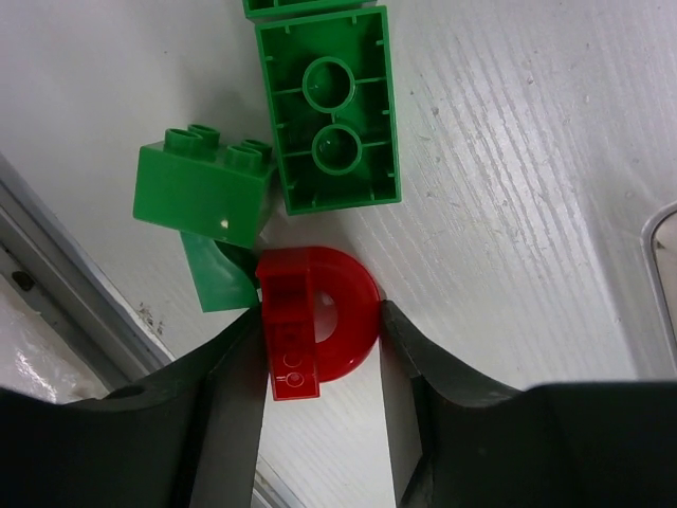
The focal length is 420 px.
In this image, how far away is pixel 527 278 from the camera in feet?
0.48

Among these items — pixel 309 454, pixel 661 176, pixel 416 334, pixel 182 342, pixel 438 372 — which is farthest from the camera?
pixel 309 454

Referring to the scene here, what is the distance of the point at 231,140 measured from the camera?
5.09 inches

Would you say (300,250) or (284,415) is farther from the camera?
(284,415)

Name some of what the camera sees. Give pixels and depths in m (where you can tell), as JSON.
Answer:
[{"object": "upturned brick", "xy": [330, 111], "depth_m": 0.104}, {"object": "small brick", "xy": [201, 185], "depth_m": 0.106}, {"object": "red half-round lego", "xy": [317, 318]}]

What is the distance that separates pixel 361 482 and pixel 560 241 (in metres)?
0.13

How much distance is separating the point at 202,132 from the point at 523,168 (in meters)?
0.10

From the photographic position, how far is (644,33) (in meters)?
0.12

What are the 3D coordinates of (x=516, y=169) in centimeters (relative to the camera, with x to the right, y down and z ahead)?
(5.5, -2.7, 13.1)

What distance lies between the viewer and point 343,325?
14.0 centimetres

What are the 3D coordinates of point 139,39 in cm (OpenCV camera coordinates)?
(-5.8, -6.3, 11.9)

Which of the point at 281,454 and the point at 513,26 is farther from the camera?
the point at 281,454

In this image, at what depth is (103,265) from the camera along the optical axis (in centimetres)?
14.7

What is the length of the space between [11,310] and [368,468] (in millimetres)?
156

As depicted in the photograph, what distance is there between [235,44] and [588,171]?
11.4cm

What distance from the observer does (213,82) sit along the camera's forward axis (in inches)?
4.84

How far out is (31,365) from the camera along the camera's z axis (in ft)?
0.53

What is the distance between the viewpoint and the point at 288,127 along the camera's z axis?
109 millimetres
